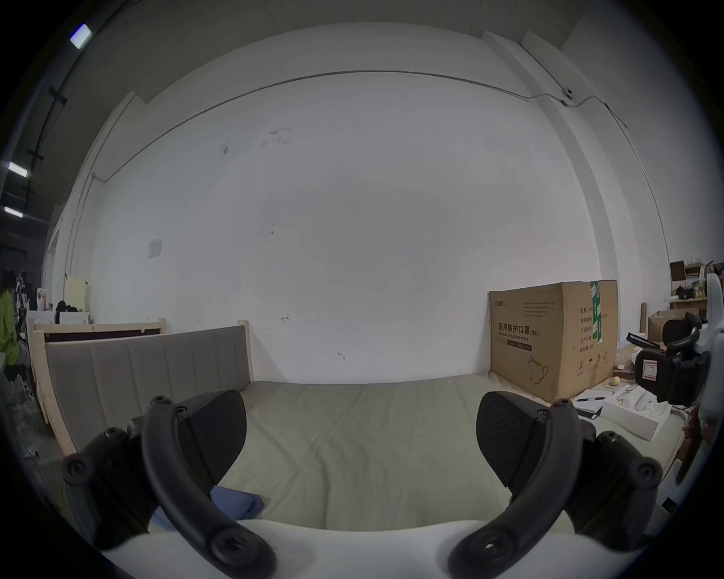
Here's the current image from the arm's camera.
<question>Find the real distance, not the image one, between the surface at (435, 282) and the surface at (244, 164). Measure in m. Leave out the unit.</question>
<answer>1.64</answer>
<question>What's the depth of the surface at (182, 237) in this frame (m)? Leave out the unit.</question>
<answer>1.28</answer>
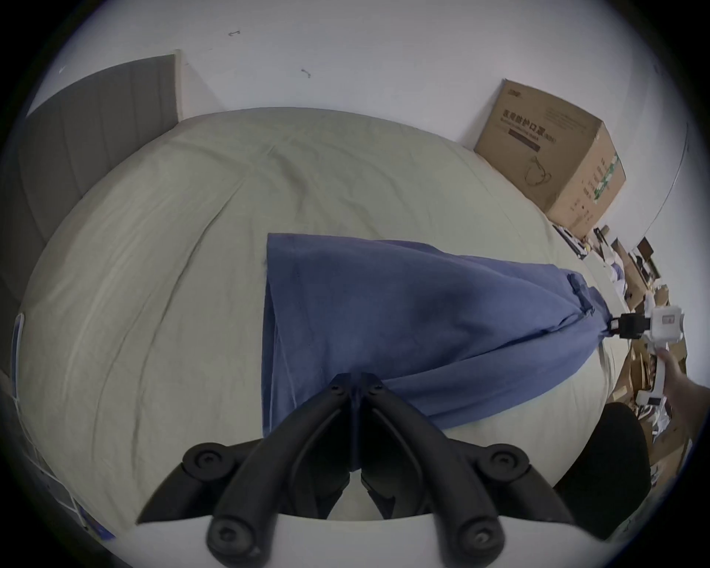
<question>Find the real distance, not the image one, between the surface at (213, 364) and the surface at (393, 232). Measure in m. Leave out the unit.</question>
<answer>0.21</answer>
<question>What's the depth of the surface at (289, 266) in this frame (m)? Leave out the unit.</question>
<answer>0.16</answer>
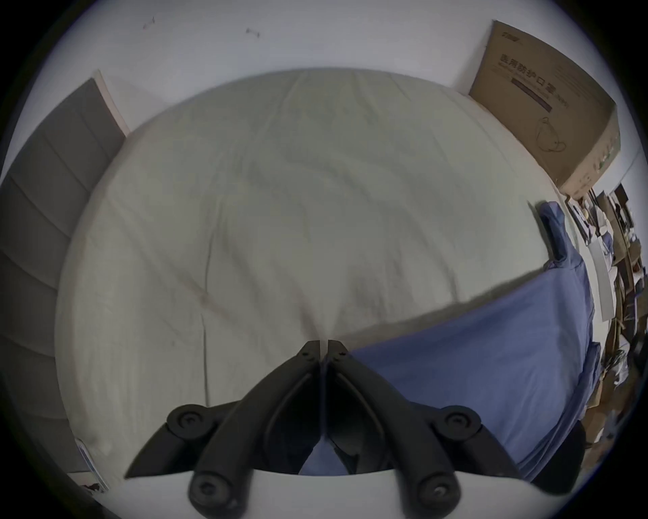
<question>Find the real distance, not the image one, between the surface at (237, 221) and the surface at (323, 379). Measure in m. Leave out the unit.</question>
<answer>0.16</answer>
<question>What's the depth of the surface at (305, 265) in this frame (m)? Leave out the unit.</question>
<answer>0.16</answer>
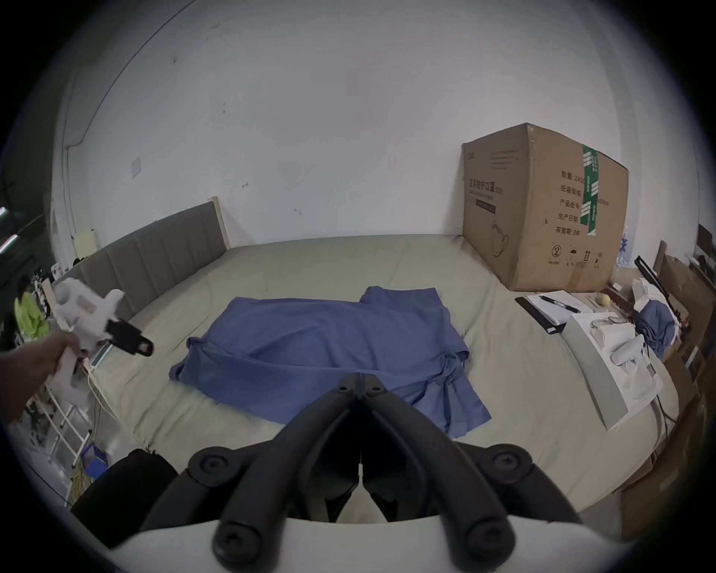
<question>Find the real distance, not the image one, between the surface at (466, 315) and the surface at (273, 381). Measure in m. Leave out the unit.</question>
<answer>0.45</answer>
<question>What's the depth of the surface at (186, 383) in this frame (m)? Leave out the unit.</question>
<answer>0.33</answer>
